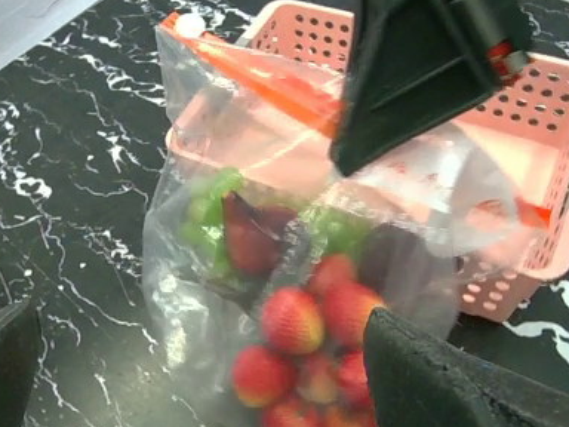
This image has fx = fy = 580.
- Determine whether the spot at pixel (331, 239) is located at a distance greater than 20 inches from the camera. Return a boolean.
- false
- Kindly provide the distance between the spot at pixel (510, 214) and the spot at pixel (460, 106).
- 3.3 inches
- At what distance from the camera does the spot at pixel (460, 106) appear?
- 11.4 inches
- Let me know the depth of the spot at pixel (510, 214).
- 13.4 inches
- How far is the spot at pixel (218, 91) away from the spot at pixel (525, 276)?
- 8.9 inches
